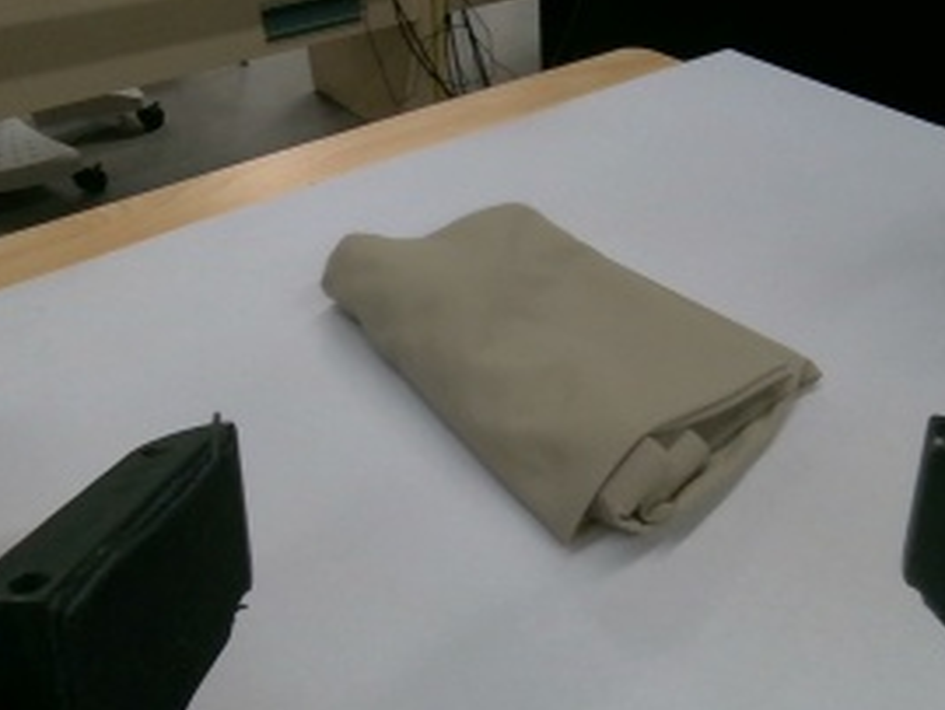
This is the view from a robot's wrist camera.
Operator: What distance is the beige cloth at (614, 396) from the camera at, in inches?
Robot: It's roughly 11.0 in from the lens.
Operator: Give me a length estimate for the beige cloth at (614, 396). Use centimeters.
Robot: That's around 20.2 cm.
